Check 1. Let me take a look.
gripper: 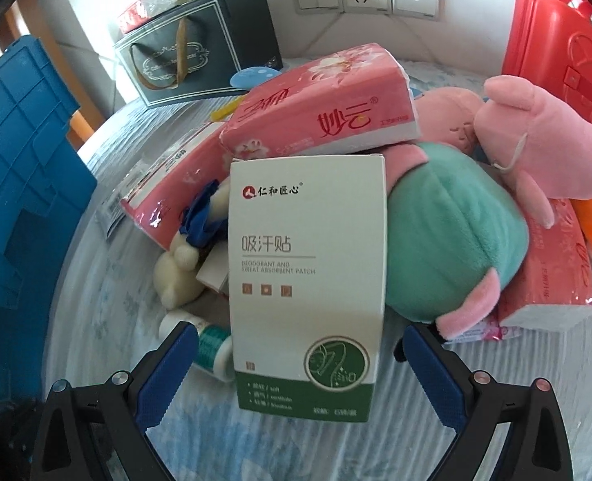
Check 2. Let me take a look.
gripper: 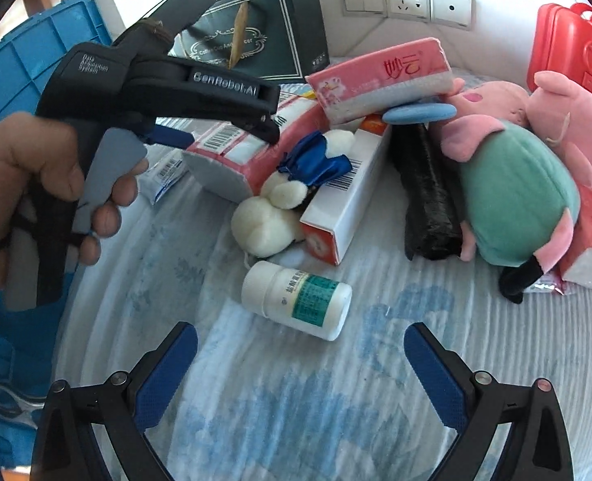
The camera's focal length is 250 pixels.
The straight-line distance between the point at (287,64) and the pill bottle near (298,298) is 14.4 inches.
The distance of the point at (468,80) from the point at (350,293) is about 18.3 inches.
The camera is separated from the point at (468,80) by 12.1 inches.
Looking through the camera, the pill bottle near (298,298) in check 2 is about 5.2 inches away.
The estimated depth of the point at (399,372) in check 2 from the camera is 5.0 inches.
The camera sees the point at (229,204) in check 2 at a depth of 8.8 inches.
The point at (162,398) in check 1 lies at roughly 2.7 inches from the camera.
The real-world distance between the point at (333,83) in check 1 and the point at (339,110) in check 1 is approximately 0.7 inches.
